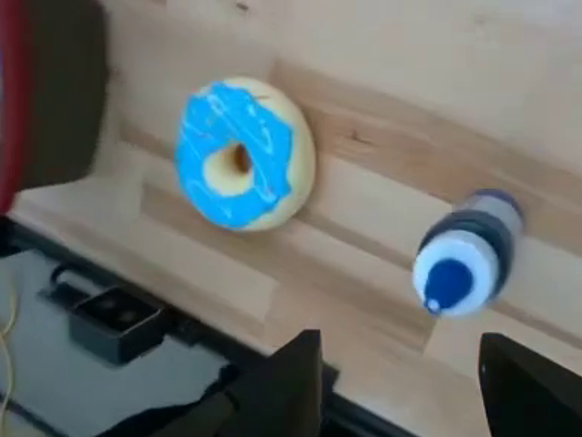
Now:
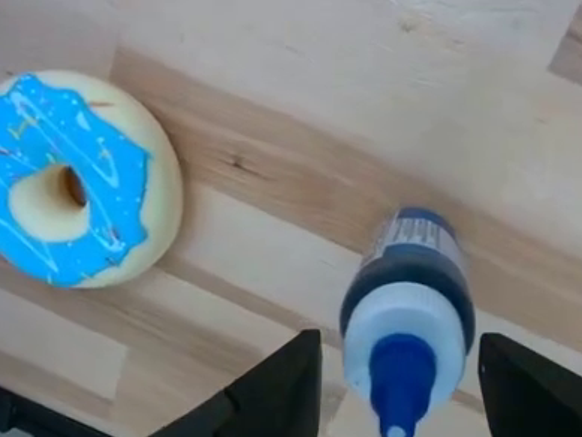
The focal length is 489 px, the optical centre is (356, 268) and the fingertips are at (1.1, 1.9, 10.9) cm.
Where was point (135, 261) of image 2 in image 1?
[282, 209]
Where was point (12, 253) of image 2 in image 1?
[203, 207]
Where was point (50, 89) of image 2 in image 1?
[231, 89]
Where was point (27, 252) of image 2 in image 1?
[212, 204]
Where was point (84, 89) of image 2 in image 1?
[252, 87]
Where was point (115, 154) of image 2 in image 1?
[271, 131]
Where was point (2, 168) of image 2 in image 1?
[199, 147]
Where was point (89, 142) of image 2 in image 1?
[254, 125]
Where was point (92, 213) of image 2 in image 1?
[254, 174]
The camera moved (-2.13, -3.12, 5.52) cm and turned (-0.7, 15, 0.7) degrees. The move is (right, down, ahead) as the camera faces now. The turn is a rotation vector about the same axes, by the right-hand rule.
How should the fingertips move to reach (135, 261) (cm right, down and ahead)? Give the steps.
Same point in image 1: (282, 209)
Lens distortion: small
With the camera's turn undone = (282, 209) rotated by (0.7, -15, -0.7) degrees = (141, 200)
Shift in y = 200 − 261 = -61 px
Pixels from centre = 200 − 268 = -68 px
Depth = (focal length × move down − pixels from centre × move ahead) ÷ shift = (489 × (-3.12) − (-68) × 5.52) ÷ (-61) = (-1525.68 − (-375.36)) ÷ (-61) = -1150.32 ÷ (-61) = 18.9 cm
Right of the camera = (x − centre x) × depth ÷ focal length = (135 − 356) × 18.9 ÷ 489 = -8.5 cm
Down from the camera = (y − centre y) × depth ÷ focal length = (261 − 268) × 18.9 ÷ 489 = -0.3 cm
Offset = (right, down, depth) − fingertips = (-8.5, -0.3, 18.9) − (1.1, 1.9, 10.9) = (-9.6, -2.2, 8.0) cm
Would closing now pinch that exact spot? no
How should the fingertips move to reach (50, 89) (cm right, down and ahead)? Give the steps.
Same point in image 1: (231, 89)
Lens distortion: small, but the parallax is too slight for a reliable depth
Depth by eye ≈ 16.6 cm
Right of the camera ≈ -10.5 cm
Down from the camera ≈ -6.2 cm
Offset = (right, down, depth) − fingertips = (-10.5, -6.2, 16.6) − (1.1, 1.9, 10.9) = (-11.6, -8.1, 5.7) cm
Would closing now pinch that exact spot? no
